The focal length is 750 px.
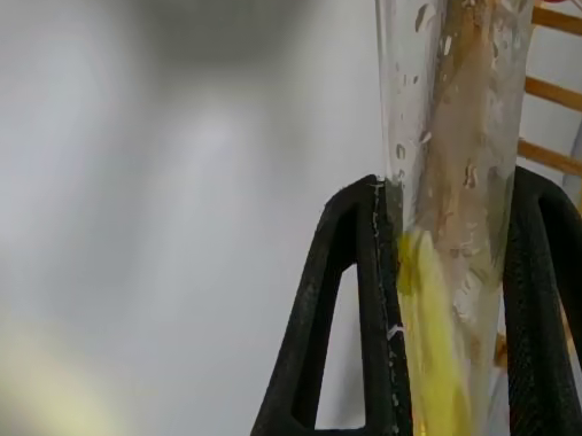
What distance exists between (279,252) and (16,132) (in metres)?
0.120

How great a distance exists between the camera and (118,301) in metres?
0.232

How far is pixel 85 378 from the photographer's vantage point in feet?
0.764

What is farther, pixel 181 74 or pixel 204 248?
pixel 204 248

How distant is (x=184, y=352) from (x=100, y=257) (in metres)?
0.058

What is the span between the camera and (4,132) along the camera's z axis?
18.3 cm

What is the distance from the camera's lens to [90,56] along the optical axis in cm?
19.3

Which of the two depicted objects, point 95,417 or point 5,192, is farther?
point 95,417

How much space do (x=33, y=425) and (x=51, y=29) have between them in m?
0.113

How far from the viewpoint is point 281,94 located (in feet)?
0.823

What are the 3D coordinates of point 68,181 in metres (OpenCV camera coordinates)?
(-0.056, -0.009, 0.201)

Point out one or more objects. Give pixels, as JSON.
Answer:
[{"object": "tube", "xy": [449, 96]}]

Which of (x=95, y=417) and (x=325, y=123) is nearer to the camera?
(x=95, y=417)

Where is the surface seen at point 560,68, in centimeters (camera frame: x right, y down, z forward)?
(15.9, -8.8, 42.6)

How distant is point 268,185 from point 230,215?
0.060ft

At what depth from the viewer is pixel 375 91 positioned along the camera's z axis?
11.43 inches

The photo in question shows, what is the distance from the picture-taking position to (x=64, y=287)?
21.4 centimetres

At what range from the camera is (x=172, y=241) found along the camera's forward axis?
0.239 m
